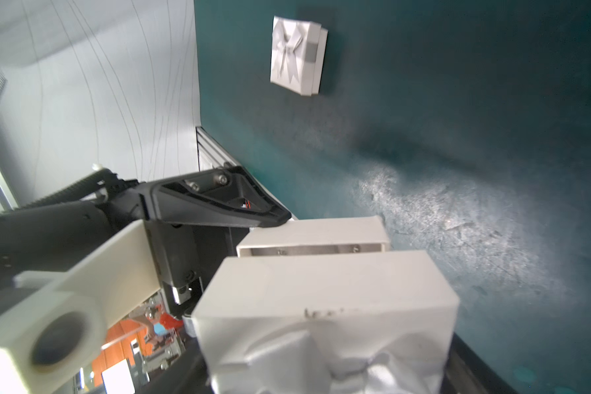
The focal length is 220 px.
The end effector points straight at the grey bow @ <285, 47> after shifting 51mm left and 117mm up.
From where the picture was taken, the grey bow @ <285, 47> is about 282mm away.
